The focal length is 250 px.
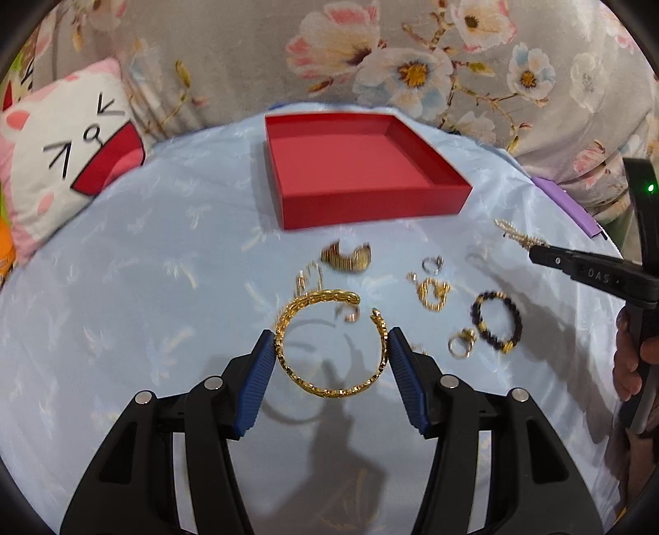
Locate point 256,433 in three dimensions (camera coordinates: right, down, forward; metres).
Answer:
(-0.044, 0.100, 0.124)

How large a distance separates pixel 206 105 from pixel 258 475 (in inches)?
23.48

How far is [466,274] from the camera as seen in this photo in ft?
0.771

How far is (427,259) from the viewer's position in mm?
245

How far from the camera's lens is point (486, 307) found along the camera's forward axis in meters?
0.205

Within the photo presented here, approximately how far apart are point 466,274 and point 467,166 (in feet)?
0.935

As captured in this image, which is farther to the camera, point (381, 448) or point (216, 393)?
point (381, 448)

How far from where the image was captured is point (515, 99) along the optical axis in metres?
0.386

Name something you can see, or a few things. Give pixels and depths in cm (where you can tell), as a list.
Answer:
- pearls (516, 234): 21.3 cm
- wide gold cuff (344, 260): 22.0 cm
- empty red box (354, 173): 34.4 cm
- gold open bangle (297, 370)
- floral blanket (412, 54)
- dark bead bracelet (496, 324)

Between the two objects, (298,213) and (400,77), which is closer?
(298,213)

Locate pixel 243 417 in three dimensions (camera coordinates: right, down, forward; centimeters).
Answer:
(-2.5, 4.4, 6.1)

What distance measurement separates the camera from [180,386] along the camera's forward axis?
137 mm

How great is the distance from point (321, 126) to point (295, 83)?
0.446ft

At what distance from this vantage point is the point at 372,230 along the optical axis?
0.272 meters

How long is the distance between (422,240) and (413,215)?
0.041m

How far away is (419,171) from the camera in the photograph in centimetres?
36.9

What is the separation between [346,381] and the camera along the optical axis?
155 millimetres

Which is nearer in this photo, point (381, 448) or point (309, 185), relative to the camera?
point (381, 448)
